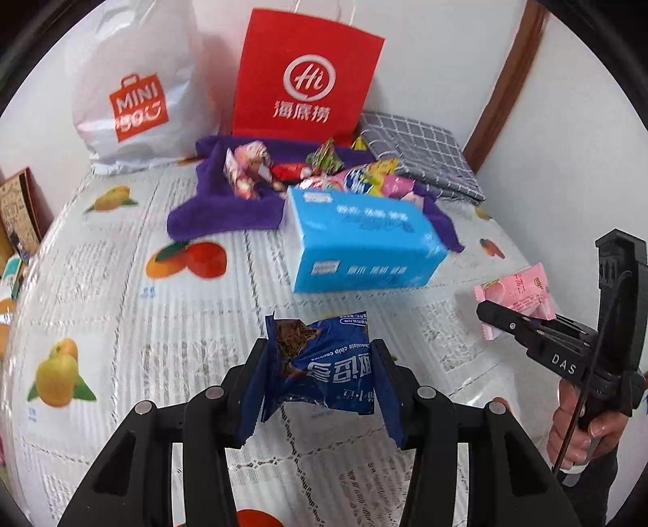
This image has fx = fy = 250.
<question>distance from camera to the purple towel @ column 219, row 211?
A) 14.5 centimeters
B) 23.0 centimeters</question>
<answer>B) 23.0 centimeters</answer>
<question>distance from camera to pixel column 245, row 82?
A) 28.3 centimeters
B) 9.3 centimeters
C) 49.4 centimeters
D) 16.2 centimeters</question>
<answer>A) 28.3 centimeters</answer>
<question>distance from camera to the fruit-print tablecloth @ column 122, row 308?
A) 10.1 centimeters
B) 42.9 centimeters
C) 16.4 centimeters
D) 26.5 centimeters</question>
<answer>C) 16.4 centimeters</answer>
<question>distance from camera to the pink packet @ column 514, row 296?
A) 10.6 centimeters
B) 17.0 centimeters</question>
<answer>B) 17.0 centimeters</answer>
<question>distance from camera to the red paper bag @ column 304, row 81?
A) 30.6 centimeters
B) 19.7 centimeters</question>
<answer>A) 30.6 centimeters</answer>
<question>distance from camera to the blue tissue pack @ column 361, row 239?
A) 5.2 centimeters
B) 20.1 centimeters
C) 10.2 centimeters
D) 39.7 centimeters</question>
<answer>B) 20.1 centimeters</answer>
